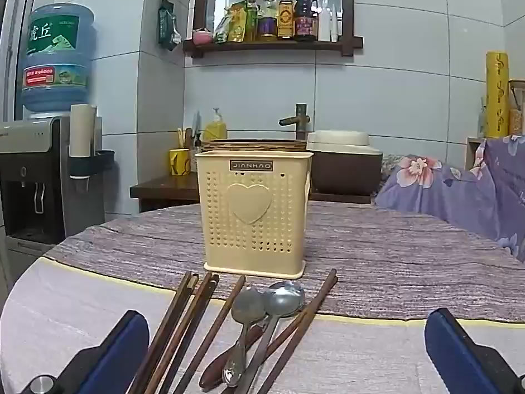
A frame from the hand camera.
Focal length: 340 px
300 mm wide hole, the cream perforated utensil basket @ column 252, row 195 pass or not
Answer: Yes.
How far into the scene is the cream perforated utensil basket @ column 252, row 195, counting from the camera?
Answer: 0.413 m.
